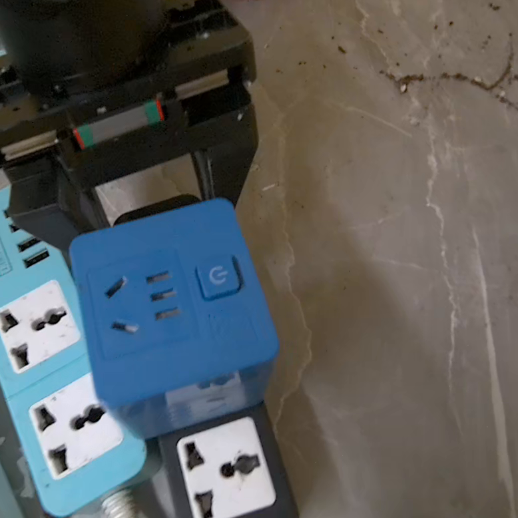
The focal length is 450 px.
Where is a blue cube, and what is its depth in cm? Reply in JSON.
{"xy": [178, 325], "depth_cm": 14.1}
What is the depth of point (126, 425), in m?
0.158
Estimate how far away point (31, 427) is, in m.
0.199
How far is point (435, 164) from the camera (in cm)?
26.0
